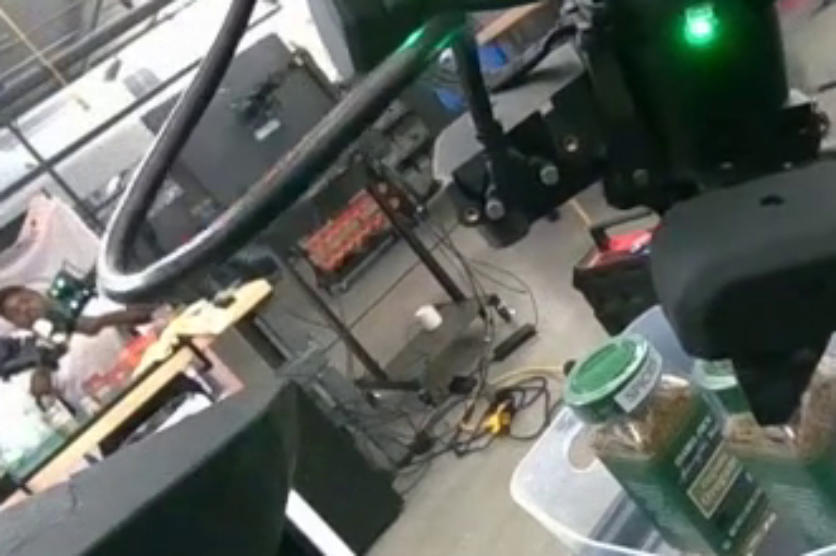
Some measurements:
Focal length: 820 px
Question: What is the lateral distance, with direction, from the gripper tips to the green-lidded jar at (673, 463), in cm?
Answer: 6.3 cm right

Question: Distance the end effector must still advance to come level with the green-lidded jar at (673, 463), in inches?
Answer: 7.8 in

